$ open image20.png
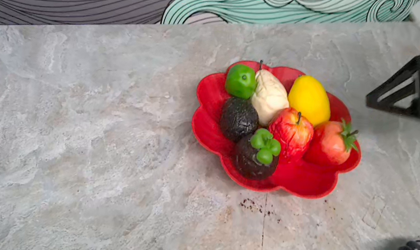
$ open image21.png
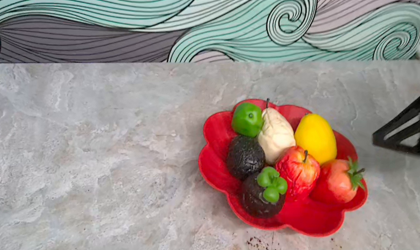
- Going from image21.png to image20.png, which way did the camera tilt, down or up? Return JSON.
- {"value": "down"}
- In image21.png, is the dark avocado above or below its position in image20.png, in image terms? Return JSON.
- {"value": "below"}
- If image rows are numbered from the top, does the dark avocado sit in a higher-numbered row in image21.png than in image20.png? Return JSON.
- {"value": "yes"}
